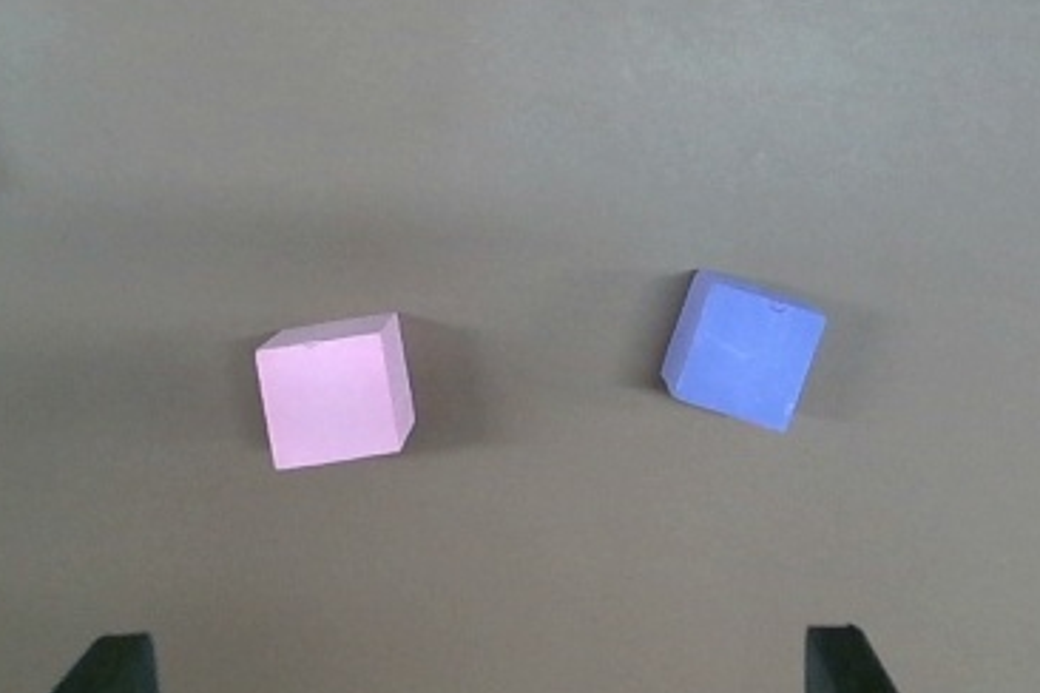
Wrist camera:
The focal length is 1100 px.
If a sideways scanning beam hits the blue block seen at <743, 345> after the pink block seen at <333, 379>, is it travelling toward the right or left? Right
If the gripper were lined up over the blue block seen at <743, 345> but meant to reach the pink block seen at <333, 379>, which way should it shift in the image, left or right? Left
